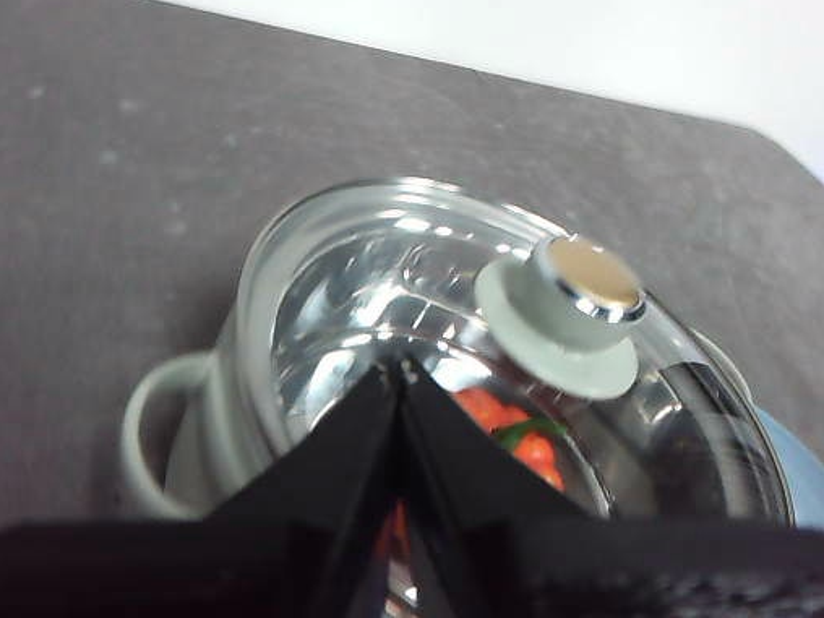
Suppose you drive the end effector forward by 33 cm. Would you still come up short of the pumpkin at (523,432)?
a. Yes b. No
b. No
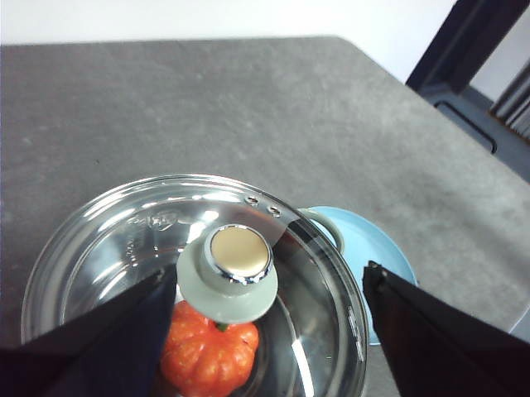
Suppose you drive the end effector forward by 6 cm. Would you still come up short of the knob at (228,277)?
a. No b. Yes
b. Yes
